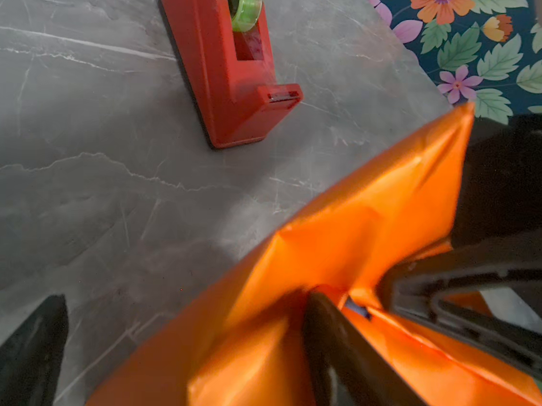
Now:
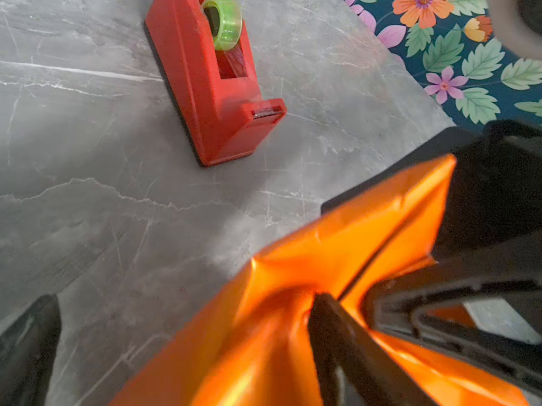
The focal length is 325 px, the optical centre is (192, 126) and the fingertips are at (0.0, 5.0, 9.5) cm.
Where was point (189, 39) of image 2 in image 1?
[206, 17]
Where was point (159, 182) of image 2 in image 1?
[168, 161]
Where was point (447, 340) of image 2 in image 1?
[464, 327]
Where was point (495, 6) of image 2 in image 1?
out of view
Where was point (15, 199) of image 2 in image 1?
[24, 169]
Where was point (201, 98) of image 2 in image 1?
[215, 78]
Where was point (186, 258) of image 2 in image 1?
[192, 239]
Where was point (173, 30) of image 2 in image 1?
[190, 7]
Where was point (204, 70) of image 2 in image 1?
[220, 50]
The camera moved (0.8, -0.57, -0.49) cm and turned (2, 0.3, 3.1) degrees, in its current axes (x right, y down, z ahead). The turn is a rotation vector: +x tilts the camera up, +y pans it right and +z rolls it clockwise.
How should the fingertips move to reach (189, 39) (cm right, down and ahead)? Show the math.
Match in image 1: (206, 17)
Lens distortion: small
With the camera's turn undone = (206, 17) rotated by (-2, -0.3, -3.1) degrees = (199, 29)
Disparity in x = 199 - 189 = 10 px
Pixels from centre = 199 - 192 = 7 px
Depth = (focal length × move right - pixels from centre × move ahead) / disparity = (325 × 0.8 - 7 × (-0.49)) / 10 = (260 - (-3.43)) / 10 = 263.43 / 10 = 26.3 cm
Right of the camera ≈ -0.2 cm
Down from the camera ≈ -6.6 cm
Offset = (right, down, depth) - fingertips = (-0.2, -6.6, 26.3) - (0.0, 5.0, 9.5) = (-0.2, -11.6, 16.8) cm
Between the fingers? no
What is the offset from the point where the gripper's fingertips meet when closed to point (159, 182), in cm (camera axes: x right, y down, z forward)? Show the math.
Match in image 1: (168, 161)
Lens distortion: small
With the camera's turn undone = (168, 161) rotated by (-2, -0.3, -3.1) degrees = (168, 174)
Disparity in x = 168 - 159 = 9 px, too small to triangulate
Estimated depth ≈ 25.1 cm
Right of the camera ≈ -2.6 cm
Down from the camera ≈ 4.0 cm
Offset = (right, down, depth) - fingertips = (-2.6, 4.0, 25.1) - (0.0, 5.0, 9.5) = (-2.6, -1.0, 15.6) cm
Between the fingers? no
